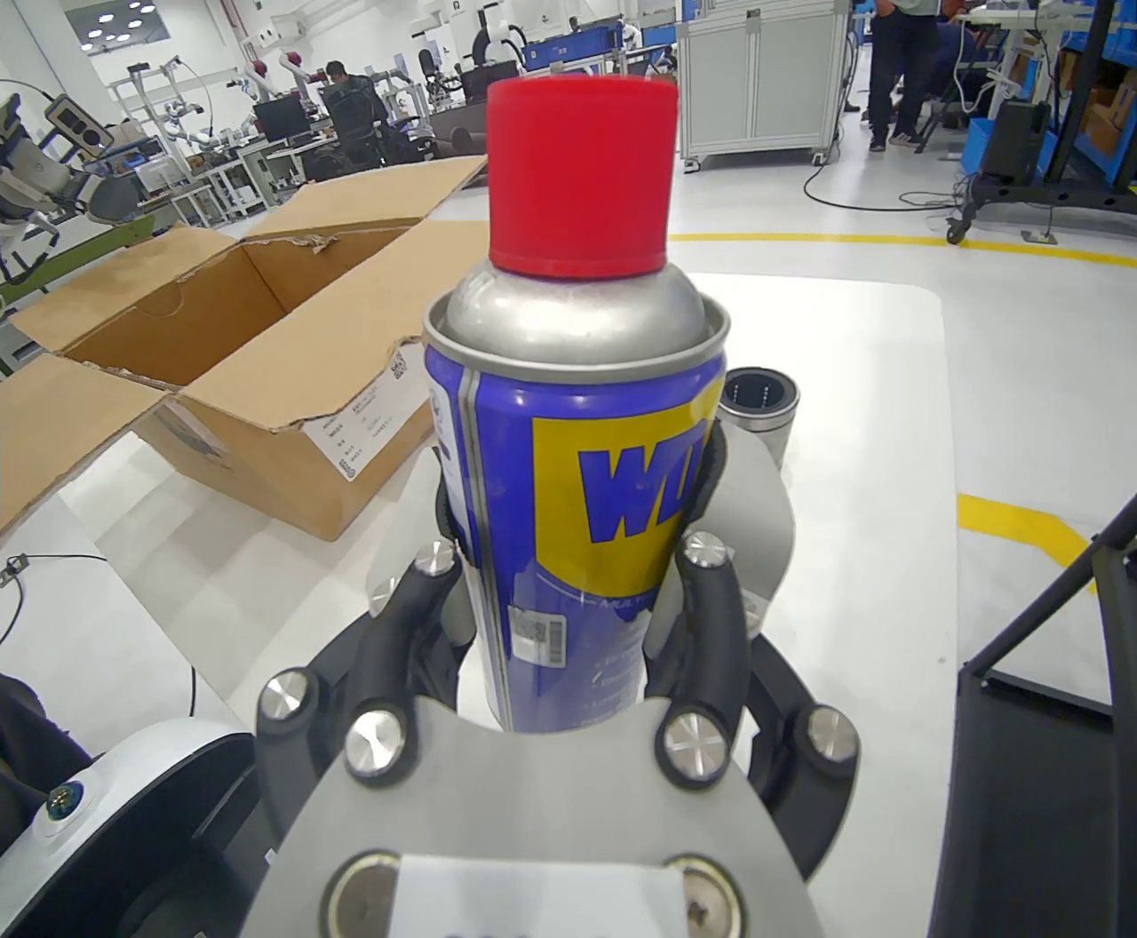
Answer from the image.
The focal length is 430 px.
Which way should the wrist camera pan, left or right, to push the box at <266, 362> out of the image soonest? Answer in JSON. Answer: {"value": "right"}
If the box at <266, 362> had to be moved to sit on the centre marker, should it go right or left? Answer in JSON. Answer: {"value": "right"}
